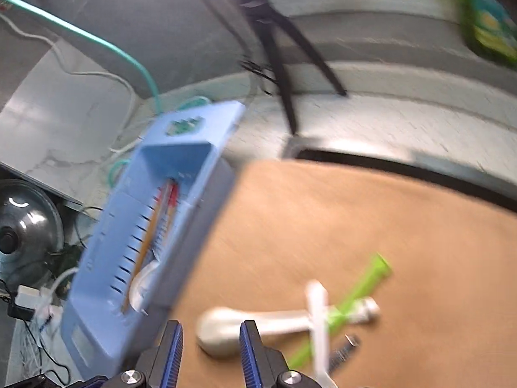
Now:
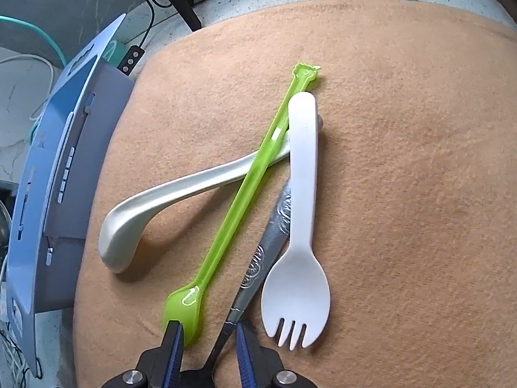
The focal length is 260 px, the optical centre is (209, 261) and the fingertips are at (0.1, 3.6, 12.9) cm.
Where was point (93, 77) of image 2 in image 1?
[208, 173]
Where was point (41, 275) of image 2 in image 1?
[135, 333]
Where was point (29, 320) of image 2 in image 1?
[110, 362]
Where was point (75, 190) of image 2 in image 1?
[176, 270]
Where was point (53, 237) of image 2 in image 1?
[153, 304]
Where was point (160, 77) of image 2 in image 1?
[267, 195]
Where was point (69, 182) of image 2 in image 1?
[173, 263]
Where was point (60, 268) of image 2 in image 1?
[148, 327]
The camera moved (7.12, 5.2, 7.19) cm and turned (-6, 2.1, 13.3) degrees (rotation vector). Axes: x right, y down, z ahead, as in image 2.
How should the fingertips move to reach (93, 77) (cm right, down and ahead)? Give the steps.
Same point in image 1: (208, 173)
Lens distortion: too large to triangulate
Depth by eye ≈ 17.4 cm
Right of the camera ≈ -10.5 cm
Down from the camera ≈ -16.6 cm
From the fingertips = (right, down, depth) - fingertips = (-10.5, -16.6, 17.4) - (0.1, 3.6, 12.9) = (-10.6, -20.2, 4.5) cm
Would the fingertips close on that exact spot? no
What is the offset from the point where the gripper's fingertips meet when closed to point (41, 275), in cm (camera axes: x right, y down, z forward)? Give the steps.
Same point in image 1: (135, 333)
Lens distortion: too large to triangulate
Depth by eye ≈ 18.6 cm
Right of the camera ≈ -14.1 cm
Down from the camera ≈ 1.2 cm
From the fingertips = (right, down, depth) - fingertips = (-14.1, 1.2, 18.6) - (0.1, 3.6, 12.9) = (-14.2, -2.4, 5.7) cm
Would the fingertips close on that exact spot? no
